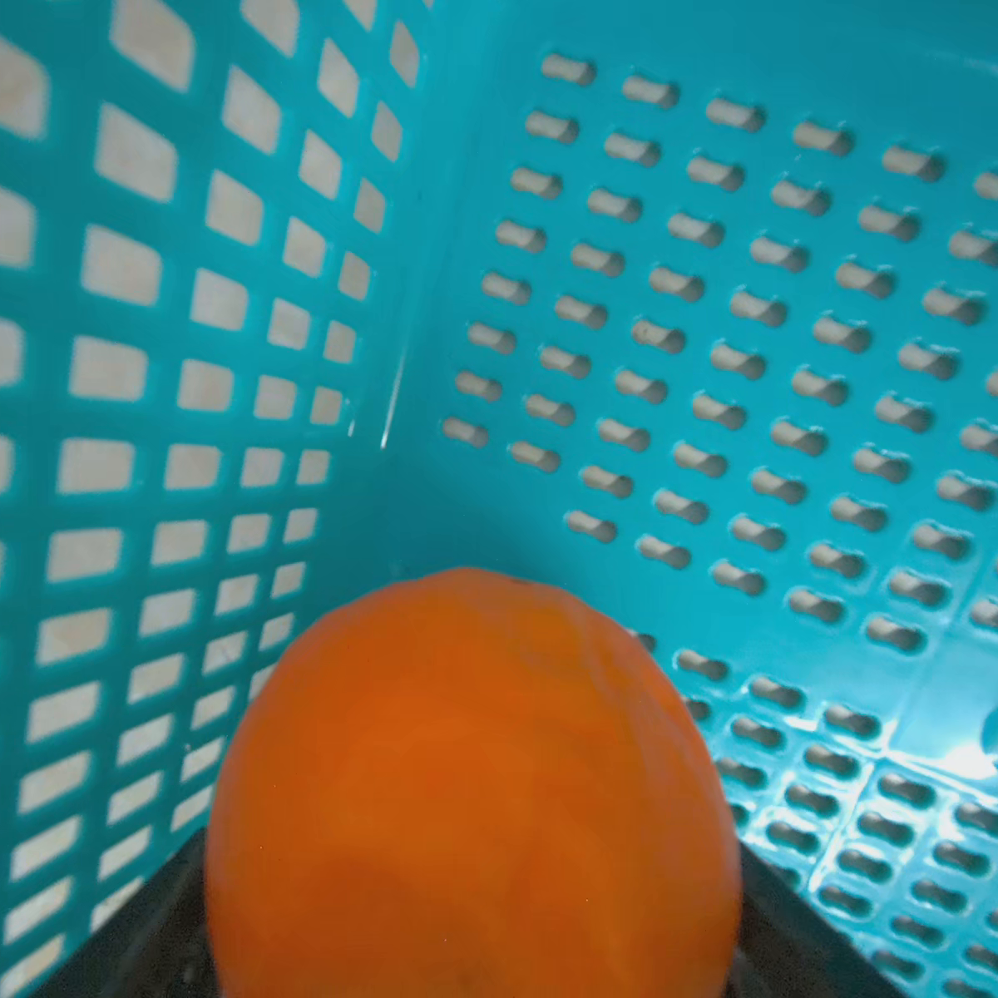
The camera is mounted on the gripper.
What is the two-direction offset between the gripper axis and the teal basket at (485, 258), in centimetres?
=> Right by 0.7 centimetres, up by 8.3 centimetres.
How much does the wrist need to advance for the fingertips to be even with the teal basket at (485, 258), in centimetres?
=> 5.0 centimetres.
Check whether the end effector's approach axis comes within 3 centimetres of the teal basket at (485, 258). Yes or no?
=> No.
